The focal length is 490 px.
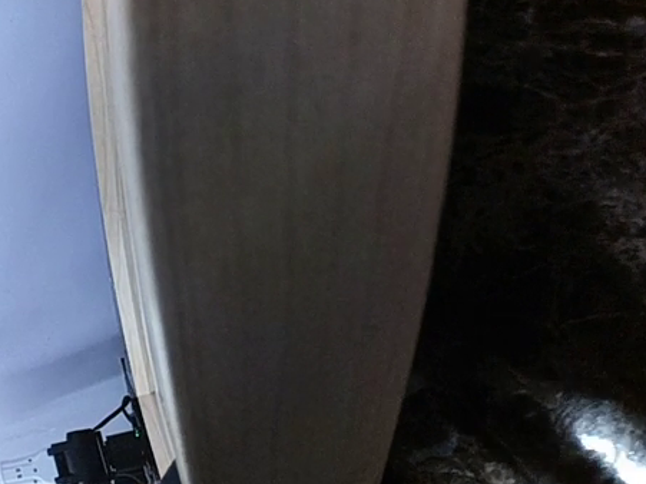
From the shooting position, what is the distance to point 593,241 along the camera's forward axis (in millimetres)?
68

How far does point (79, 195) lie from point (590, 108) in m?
0.815

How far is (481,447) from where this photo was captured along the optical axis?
0.096m

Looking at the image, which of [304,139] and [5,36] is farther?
[5,36]

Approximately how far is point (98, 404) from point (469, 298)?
37.67 inches

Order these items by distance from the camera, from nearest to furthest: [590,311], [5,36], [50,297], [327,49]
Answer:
1. [327,49]
2. [590,311]
3. [5,36]
4. [50,297]

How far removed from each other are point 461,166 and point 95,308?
0.850 meters

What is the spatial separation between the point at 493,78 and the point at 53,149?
79.3 cm

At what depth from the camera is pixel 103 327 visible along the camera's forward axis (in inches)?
32.55

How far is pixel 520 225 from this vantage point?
8.0 cm

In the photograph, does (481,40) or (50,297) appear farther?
(50,297)

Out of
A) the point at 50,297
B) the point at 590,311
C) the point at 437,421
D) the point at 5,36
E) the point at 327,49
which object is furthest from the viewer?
the point at 50,297

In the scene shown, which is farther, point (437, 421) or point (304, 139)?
point (437, 421)

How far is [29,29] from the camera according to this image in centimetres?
63.8

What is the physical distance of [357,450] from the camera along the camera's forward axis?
0.211ft

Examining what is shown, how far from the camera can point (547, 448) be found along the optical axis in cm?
8.0

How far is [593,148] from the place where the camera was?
65 millimetres

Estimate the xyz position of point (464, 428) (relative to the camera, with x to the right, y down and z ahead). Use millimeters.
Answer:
(31, 41, 100)

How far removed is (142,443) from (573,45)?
80.8 cm

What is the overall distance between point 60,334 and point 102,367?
0.354ft

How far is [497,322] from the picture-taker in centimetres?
8.8

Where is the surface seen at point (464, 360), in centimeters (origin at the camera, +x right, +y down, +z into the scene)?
(3.0, 2.5, 9.7)

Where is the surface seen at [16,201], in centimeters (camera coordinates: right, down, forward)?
(-50.0, -6.1, 69.1)
